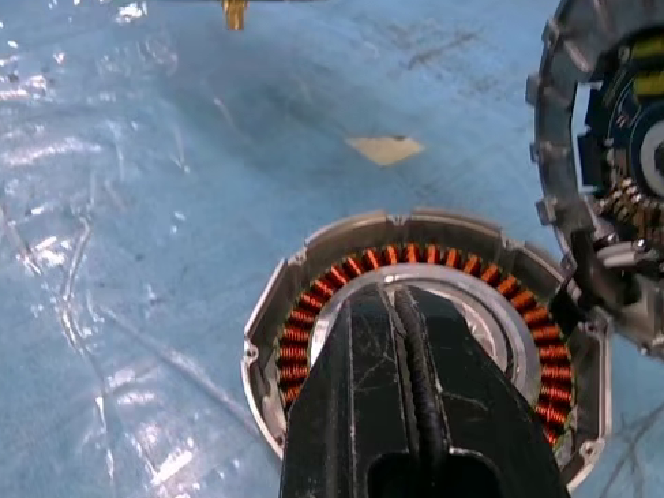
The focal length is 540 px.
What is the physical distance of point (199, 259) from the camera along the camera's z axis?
0.672 feet

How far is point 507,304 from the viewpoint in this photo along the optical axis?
0.153m

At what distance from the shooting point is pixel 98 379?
0.559ft

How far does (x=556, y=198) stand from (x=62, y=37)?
1.039ft

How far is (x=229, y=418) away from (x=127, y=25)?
282 mm

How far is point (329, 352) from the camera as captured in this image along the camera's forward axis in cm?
7.9

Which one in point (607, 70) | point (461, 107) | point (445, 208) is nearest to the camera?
point (607, 70)

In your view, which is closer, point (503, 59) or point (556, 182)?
point (556, 182)

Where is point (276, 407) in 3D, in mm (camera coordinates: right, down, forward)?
(-14, 41, 138)

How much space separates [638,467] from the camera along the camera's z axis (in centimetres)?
14.9

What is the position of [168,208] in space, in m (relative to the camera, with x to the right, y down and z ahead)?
(-0.068, -0.017, 0.224)

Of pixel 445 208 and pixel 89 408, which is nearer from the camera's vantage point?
pixel 89 408

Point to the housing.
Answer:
(306, 330)

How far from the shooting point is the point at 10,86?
0.959 feet

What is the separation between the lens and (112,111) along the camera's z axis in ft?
0.896

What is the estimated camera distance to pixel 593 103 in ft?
0.429

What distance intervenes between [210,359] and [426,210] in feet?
0.278
